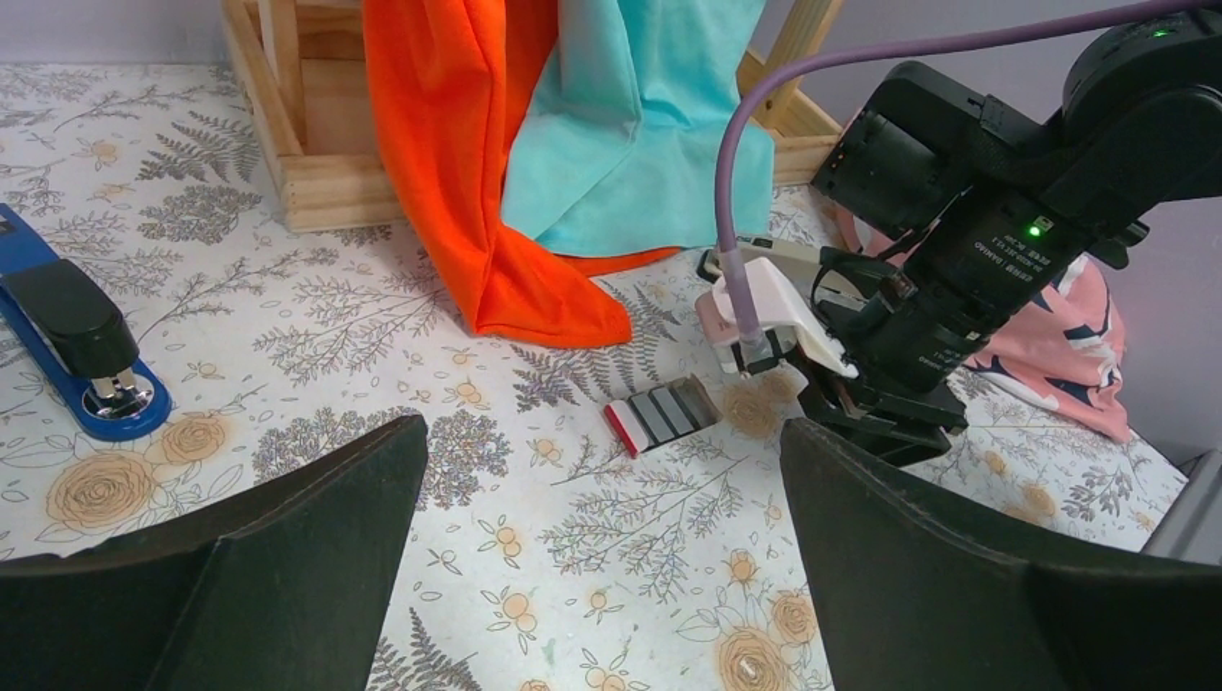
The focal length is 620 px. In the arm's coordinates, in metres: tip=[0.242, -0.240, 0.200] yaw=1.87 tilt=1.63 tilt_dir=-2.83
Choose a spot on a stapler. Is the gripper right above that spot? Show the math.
Stapler: pixel (65, 320)
Spot straight below the gripper: (486, 666)
Error right in the image ≈ -0.203 m
Error up in the image ≈ 0.098 m
Image right, in the arm's axes = (cos(yaw), sin(yaw)) = (cos(1.87), sin(1.87)) = (-0.295, 0.956)
Image up, in the arm's axes = (-sin(yaw), cos(yaw)) = (-0.956, -0.295)
Move = error right × image right + error up × image up = -0.203 × (-0.295, 0.956) + 0.098 × (-0.956, -0.295) = (-0.034, -0.223) m
Target = tip + move = (0.242, -0.240) + (-0.034, -0.223) = (0.208, -0.463) m
Length of the move = √((-0.034)² + (-0.223)²) = 0.226 m
Lined up (within 0.02 m)? 0.226 ≥ 0.02, so no
